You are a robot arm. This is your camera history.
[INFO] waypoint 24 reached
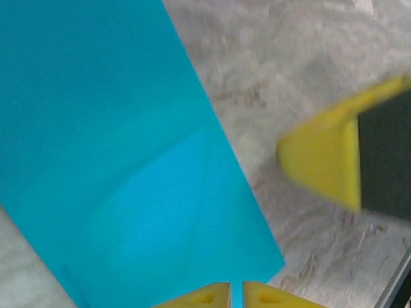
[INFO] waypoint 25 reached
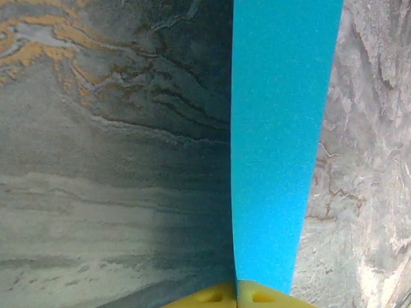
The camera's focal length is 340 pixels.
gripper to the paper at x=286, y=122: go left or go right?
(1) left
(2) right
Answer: (2) right
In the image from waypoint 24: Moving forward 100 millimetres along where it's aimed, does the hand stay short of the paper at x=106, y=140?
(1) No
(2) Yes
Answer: (1) No
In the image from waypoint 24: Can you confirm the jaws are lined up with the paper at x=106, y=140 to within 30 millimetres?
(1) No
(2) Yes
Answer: (1) No
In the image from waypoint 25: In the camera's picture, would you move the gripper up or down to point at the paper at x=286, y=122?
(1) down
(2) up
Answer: (2) up
